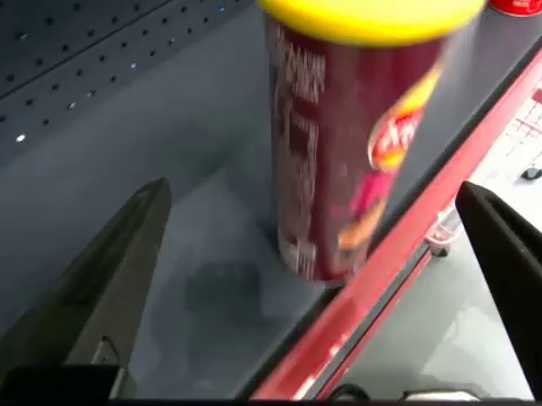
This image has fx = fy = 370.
The extra depth of the surface at (244,190) over the surface at (318,176) is 5.8 inches.
The extra depth of the surface at (162,135) over the surface at (344,68) is 9.4 inches.
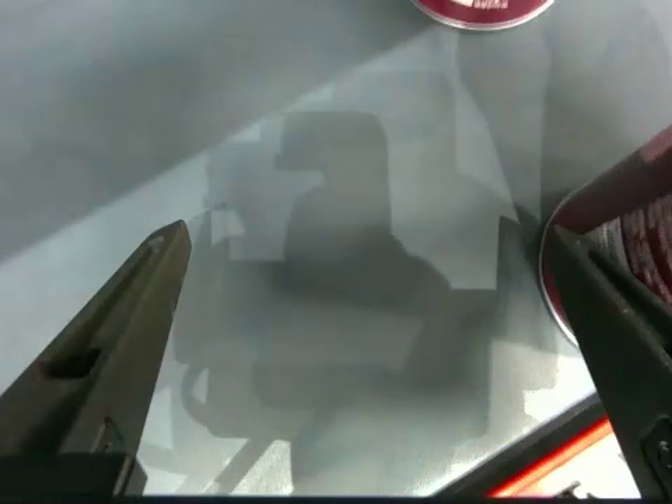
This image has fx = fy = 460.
The extra depth of the surface at (31,45) over the surface at (167,420) is 1.5 inches.
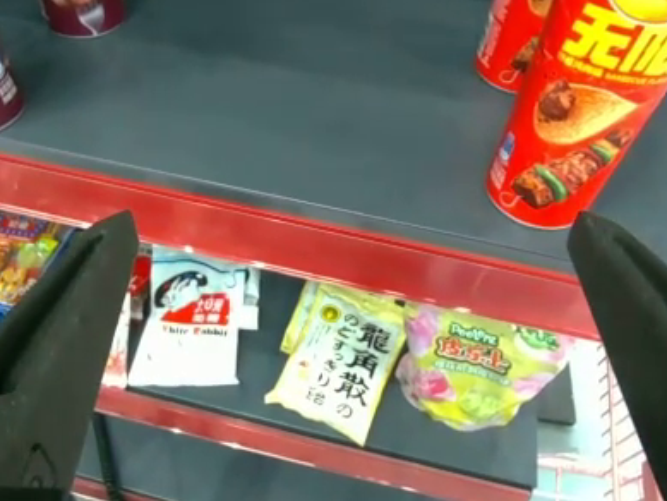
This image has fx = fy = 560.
The extra depth of the surface at (7,234) over the surface at (50,211) is 16.2 inches.
